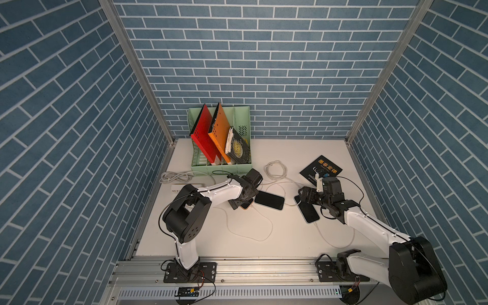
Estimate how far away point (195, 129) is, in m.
0.857
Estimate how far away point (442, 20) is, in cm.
66.0
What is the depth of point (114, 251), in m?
0.761
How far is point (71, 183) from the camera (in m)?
0.576
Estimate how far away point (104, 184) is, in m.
0.703
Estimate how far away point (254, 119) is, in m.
1.146
